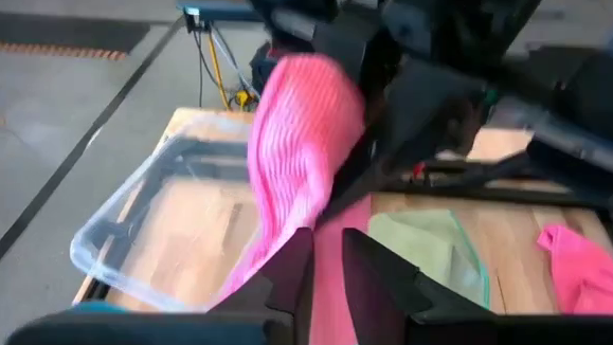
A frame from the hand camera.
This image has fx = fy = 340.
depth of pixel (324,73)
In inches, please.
5.3 inches
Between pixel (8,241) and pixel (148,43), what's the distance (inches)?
67.5 inches
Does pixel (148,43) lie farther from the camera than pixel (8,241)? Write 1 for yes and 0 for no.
1
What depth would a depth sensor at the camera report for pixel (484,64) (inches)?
5.4 inches
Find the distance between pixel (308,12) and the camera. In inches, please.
6.9 inches
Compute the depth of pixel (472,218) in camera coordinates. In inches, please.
21.8 inches
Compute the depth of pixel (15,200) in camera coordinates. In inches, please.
63.8 inches
